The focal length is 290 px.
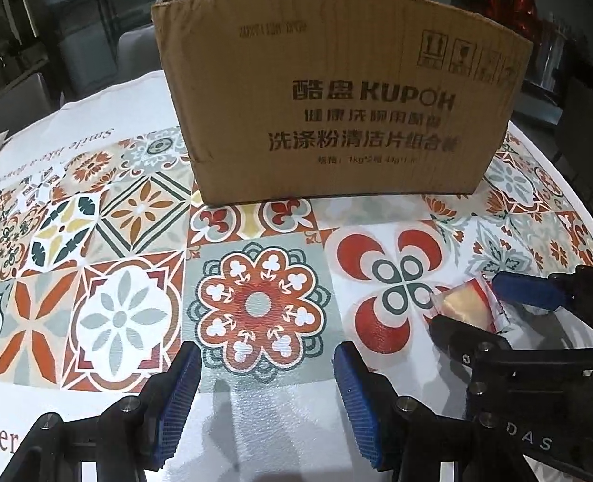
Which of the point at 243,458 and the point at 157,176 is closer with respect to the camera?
the point at 243,458

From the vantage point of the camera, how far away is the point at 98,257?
7.42 inches

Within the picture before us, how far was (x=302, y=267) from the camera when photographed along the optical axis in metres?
0.182

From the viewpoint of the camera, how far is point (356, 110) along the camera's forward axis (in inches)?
6.30

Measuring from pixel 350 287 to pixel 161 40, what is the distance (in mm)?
175

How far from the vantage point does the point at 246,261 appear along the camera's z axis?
0.608 ft

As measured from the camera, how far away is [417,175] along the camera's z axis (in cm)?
20.8

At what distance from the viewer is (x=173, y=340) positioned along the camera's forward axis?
15.1cm

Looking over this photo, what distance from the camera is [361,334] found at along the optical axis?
15.5 cm

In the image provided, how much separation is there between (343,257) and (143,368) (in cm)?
14.1

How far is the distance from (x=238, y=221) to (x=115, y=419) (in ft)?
0.529

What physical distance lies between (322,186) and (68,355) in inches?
8.42

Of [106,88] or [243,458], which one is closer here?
[243,458]

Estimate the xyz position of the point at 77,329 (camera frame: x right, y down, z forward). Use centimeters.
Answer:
(-14.8, 5.6, 15.1)

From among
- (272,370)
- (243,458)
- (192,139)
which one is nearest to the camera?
(243,458)

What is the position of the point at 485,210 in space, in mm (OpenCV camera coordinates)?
(168, -32, 220)

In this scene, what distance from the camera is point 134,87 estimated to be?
437mm

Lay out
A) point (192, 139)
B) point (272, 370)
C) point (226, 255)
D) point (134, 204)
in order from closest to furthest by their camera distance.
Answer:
point (272, 370) → point (192, 139) → point (226, 255) → point (134, 204)

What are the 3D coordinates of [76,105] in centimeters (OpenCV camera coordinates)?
(-45.4, -31.2, 44.6)

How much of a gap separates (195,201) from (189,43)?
130mm

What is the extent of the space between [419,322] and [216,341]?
0.118 meters

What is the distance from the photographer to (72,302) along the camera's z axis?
16.3 cm

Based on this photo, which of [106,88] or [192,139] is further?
[106,88]
